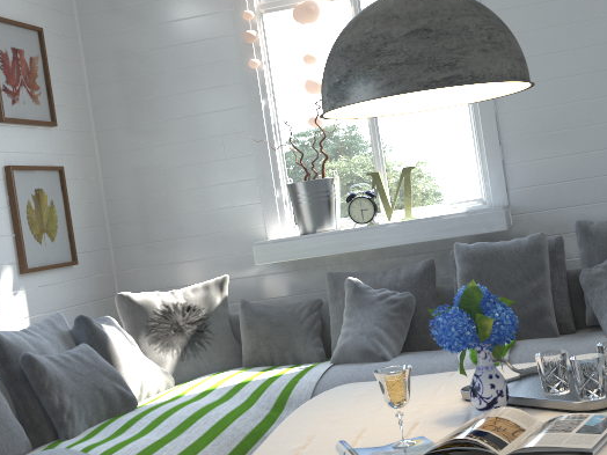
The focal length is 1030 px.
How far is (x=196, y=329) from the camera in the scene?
5840 mm

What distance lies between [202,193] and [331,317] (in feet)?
4.12

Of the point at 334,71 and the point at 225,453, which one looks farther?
the point at 225,453

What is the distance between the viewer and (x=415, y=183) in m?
6.11

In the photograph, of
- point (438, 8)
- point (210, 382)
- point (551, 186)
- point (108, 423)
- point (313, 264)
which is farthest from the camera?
point (313, 264)

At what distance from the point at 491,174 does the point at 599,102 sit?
736 millimetres

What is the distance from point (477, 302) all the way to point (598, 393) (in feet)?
1.31

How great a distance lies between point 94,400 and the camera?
4.68 meters

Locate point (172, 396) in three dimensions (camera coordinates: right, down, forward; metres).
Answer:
(-0.64, 0.83, 5.14)

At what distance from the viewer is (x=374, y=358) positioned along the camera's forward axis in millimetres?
5195

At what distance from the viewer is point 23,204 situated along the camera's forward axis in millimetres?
5696

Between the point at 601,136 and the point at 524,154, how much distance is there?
0.45m

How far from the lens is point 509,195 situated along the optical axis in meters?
5.88

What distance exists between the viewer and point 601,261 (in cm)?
526

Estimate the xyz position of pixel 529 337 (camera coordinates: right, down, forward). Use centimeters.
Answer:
(116, 56, 519)

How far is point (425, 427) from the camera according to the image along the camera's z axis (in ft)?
9.07

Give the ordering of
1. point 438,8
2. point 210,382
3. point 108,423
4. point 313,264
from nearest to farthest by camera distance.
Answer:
1. point 438,8
2. point 108,423
3. point 210,382
4. point 313,264

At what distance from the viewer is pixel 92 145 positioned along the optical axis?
21.5 feet

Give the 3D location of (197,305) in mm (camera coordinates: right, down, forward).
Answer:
(-594, 439, 5899)

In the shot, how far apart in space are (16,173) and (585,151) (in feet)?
10.3

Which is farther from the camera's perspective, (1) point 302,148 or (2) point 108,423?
(1) point 302,148

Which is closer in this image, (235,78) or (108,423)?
(108,423)

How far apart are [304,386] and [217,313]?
1079mm
